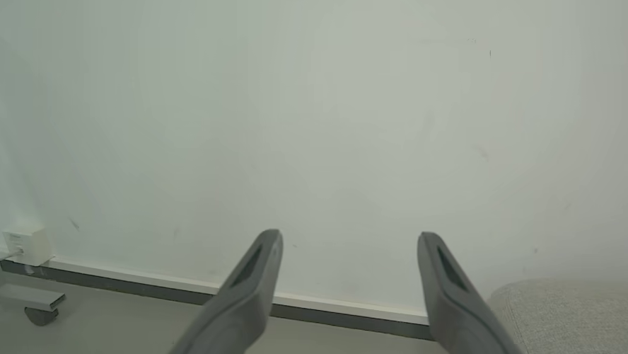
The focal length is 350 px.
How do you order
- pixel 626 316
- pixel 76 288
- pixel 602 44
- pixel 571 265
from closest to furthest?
pixel 626 316
pixel 602 44
pixel 571 265
pixel 76 288

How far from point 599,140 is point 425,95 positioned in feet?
0.966

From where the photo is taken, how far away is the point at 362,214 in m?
0.674

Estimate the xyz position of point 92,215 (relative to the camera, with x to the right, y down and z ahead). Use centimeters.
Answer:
(-51.3, 9.2, 85.4)

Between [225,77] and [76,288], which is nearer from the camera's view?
[225,77]

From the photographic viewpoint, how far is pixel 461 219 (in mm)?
623

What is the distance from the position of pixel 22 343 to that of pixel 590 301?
3.416 feet

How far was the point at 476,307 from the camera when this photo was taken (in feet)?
0.232

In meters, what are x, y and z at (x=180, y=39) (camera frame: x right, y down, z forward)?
(-0.232, -0.239, 0.664)

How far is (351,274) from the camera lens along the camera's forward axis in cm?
72.5

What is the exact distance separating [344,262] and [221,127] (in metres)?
0.362

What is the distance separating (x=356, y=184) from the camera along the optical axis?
659 millimetres

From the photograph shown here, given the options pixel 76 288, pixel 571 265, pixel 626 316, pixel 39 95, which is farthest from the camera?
pixel 76 288

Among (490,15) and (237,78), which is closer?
(490,15)

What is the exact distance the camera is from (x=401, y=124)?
60.2 centimetres

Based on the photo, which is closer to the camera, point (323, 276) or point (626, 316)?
point (626, 316)

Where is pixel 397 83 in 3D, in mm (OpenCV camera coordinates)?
(138, -155, 586)

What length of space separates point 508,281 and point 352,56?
51.7 cm

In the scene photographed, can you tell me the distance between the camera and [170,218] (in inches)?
31.46

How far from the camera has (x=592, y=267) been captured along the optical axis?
0.579 metres

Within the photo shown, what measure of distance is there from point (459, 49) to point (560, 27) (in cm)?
14.7

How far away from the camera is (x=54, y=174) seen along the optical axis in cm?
84.4

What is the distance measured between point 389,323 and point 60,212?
0.820m
